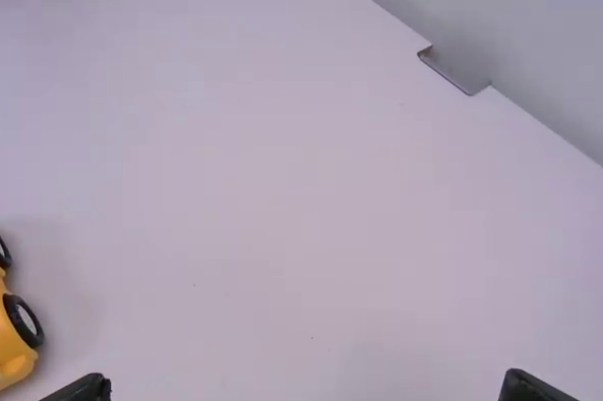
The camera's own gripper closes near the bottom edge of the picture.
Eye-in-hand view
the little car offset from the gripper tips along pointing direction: 0.061 meters
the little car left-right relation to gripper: left
